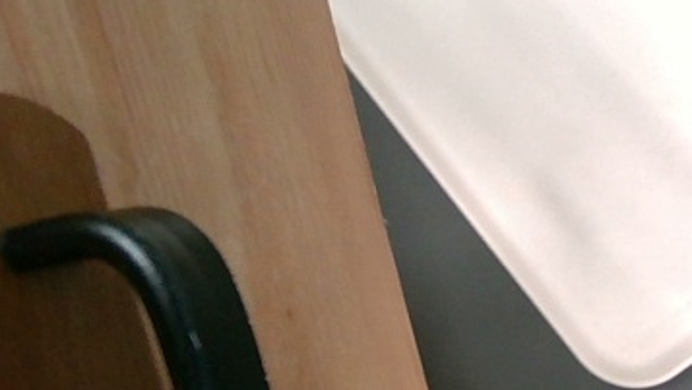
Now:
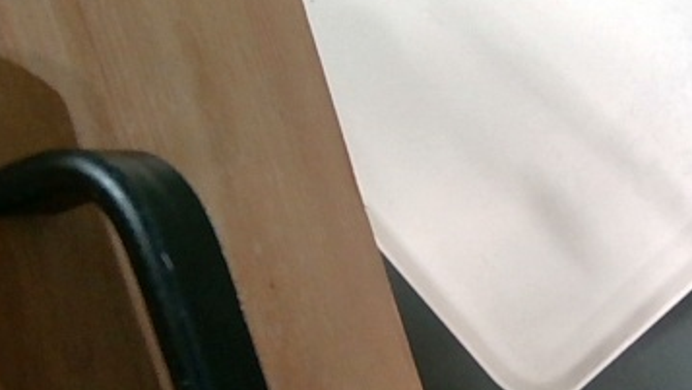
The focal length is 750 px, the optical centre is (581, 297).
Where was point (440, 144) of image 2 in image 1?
[540, 111]
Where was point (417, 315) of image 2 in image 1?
[499, 288]
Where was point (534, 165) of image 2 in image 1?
[640, 141]
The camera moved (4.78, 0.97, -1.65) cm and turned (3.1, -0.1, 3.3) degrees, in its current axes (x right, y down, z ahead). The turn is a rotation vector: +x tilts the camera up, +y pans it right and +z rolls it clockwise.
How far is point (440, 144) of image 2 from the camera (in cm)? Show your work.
Same point in image 1: (540, 111)
Lens distortion: small
Without the rotation = (540, 111) rotated by (-3.1, 0.1, -3.3) degrees = (532, 156)
Parallax in x = 532 - 440 = 92 px
Pixels from centre = 532 - 581 = -49 px
Depth = (focal length * move right - pixels from centre * move ahead) / parallax = (750 * 4.78 - (-49) * (-1.65)) / 92 = (3585 - 80.85) / 92 = 3504.15 / 92 = 38.1 cm
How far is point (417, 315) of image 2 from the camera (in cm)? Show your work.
Same point in image 1: (499, 288)
Lens distortion: small
Without the rotation = (499, 288) rotated by (-3.1, 0.1, -3.3) degrees = (501, 333)
Parallax in x = 501 - 417 = 84 px
Pixels from centre = 501 - 581 = -80 px
Depth = (focal length * move right - pixels from centre * move ahead) / parallax = (750 * 4.78 - (-80) * (-1.65)) / 84 = (3585 - 132) / 84 = 3453 / 84 = 41.1 cm
